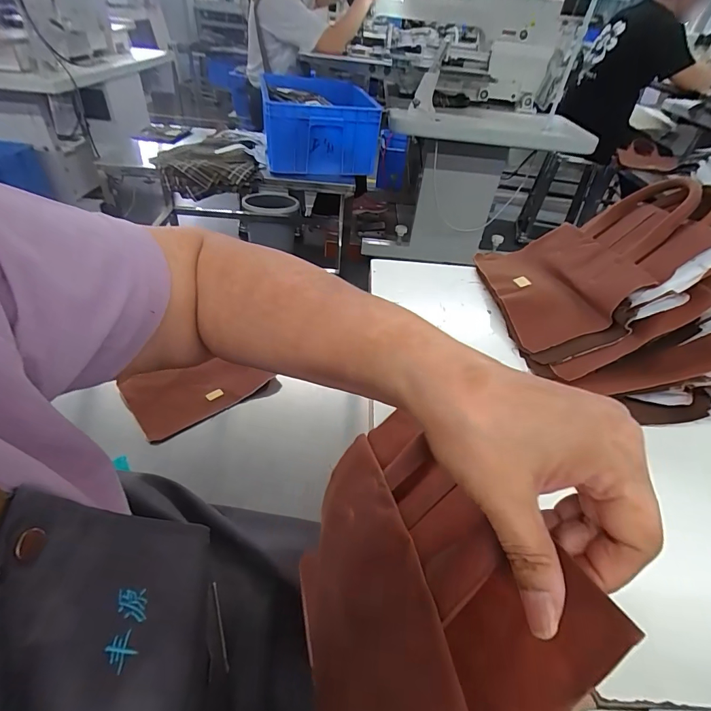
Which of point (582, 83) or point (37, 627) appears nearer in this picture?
point (37, 627)

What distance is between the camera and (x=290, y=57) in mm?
1552

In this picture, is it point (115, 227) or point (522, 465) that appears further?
point (115, 227)

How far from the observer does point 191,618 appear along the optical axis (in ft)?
0.775

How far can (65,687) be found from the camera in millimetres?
177

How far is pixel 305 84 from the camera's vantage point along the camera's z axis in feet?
4.919

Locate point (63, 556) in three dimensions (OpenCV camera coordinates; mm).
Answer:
(-145, 100, 197)

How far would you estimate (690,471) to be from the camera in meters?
0.361

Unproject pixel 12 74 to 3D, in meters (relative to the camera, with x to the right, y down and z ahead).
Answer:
(-1.330, -1.090, 1.535)

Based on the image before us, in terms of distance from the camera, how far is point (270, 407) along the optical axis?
0.723 m

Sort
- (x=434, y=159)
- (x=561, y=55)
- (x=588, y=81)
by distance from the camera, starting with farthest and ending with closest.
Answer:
1. (x=588, y=81)
2. (x=434, y=159)
3. (x=561, y=55)

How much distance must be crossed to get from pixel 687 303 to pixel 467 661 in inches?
15.24

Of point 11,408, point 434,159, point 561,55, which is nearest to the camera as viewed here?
point 11,408

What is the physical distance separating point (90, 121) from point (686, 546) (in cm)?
239.8

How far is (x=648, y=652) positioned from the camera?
0.828 feet

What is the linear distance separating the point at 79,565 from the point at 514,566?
212 millimetres

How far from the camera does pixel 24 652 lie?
0.556 feet

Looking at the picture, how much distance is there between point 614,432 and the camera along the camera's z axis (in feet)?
0.505

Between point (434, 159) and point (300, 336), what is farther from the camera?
point (434, 159)

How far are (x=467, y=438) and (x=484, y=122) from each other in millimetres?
1686

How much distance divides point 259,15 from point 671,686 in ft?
6.573

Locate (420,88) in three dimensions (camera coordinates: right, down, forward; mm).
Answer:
(259, -1067, 1578)

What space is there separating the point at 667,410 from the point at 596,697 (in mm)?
274
